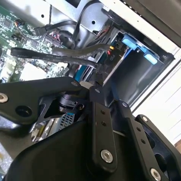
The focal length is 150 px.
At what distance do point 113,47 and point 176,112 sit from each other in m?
0.321

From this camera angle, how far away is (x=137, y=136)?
0.081m

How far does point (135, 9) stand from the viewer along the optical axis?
0.137 m

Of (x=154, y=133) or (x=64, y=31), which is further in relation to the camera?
(x=64, y=31)

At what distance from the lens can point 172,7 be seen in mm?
134

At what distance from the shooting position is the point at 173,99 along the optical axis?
0.373 meters

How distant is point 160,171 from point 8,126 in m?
0.069

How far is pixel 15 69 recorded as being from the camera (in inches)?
13.10

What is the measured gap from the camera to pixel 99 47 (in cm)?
16.4

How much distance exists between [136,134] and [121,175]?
25 millimetres

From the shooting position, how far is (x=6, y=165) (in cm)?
6.3

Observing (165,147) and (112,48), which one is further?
(112,48)

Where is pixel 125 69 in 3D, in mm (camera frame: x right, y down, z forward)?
(66, -40, 277)

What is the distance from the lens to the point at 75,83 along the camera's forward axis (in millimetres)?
112

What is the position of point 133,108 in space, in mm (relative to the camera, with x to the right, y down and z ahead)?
(56, 23, 192)

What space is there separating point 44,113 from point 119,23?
0.137 m
